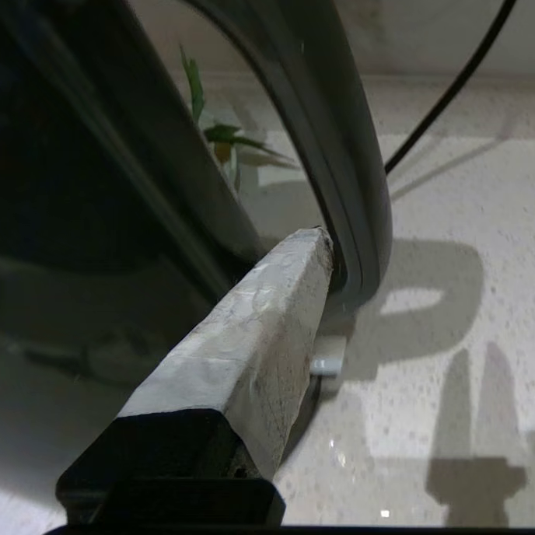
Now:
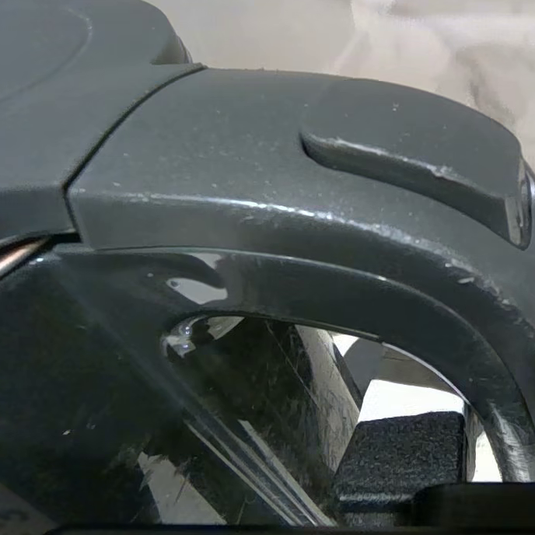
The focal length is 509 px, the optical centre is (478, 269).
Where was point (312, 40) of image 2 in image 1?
out of view
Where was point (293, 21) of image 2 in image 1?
out of view
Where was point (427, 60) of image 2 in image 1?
out of view
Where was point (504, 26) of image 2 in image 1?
out of view
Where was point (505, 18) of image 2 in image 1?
out of view
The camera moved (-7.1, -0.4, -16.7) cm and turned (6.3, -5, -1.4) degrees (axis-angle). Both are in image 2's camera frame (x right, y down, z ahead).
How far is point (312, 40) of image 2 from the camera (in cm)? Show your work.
Same point in image 1: out of view, so can't triangulate
Depth by eye ≈ 44.8 cm
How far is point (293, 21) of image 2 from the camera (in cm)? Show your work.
Same point in image 1: out of view, so can't triangulate
Depth by eye ≈ 43.7 cm
